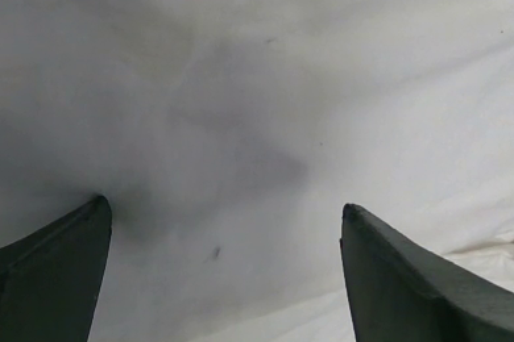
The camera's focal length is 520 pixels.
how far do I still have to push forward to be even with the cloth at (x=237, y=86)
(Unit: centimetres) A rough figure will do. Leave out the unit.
3
